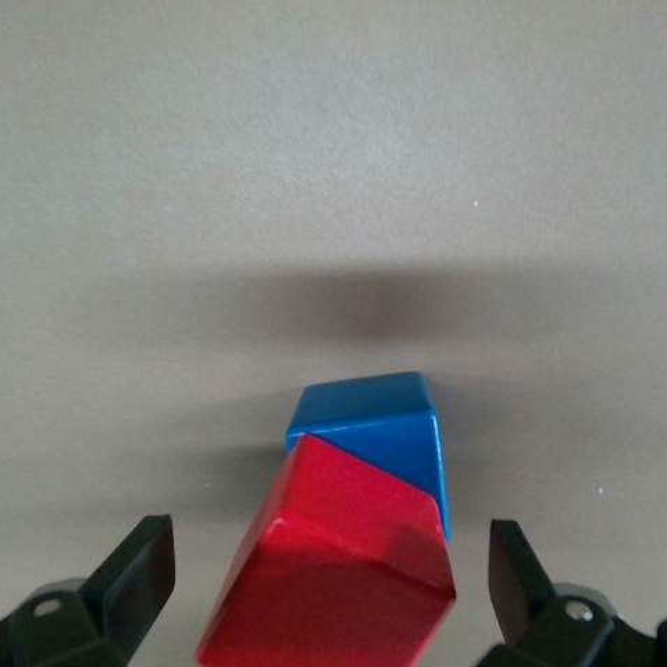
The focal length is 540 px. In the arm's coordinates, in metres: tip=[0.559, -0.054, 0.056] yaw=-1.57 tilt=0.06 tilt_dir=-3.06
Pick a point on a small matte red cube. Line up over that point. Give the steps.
Small matte red cube: at (330, 570)
Going straight down, the gripper lands at: (336, 531)
Gap right in the picture: about 0.000 m
Gap up in the picture: about 0.009 m (measured in the arm's xy plane; from this camera angle, the point appears below the landing spot)
Picture right, in the arm's axes = (cos(yaw), sin(yaw)) = (cos(-1.57), sin(-1.57)) = (0.001, -1.000)
Picture up, in the arm's axes = (-sin(yaw), cos(yaw)) = (1.000, 0.001)
Move = gap right * picture right + gap up * picture up = 0.000 * (0.001, -1.000) + 0.009 * (1.000, 0.001) = (0.009, 0.000) m
Goal = tip + move = (0.559, -0.054) + (0.009, 0.000) = (0.568, -0.054) m
Length of the move = sqrt(0.009^2 + 0.000^2) = 0.009 m
Lined up before moving (within 0.02 m)? 0.009 < 0.02, so yes
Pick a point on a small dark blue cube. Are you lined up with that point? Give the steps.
Small dark blue cube: at (384, 423)
Going straight down, the gripper lands at: (336, 531)
Gap right in the picture: about 0.015 m
Gap up in the picture: about 0.030 m
Picture right, in the arm's axes = (cos(yaw), sin(yaw)) = (cos(-1.57), sin(-1.57)) = (0.001, -1.000)
Picture up, in the arm's axes = (-sin(yaw), cos(yaw)) = (1.000, 0.001)
Move = gap right * picture right + gap up * picture up = 0.015 * (0.001, -1.000) + 0.030 * (1.000, 0.001) = (0.030, -0.015) m
Goal = tip + move = (0.559, -0.054) + (0.030, -0.015) = (0.589, -0.069) m
Length of the move = sqrt(0.030^2 + (-0.015)^2) = 0.034 m
Lined up (within 0.02 m)? 0.034 >= 0.02, so no
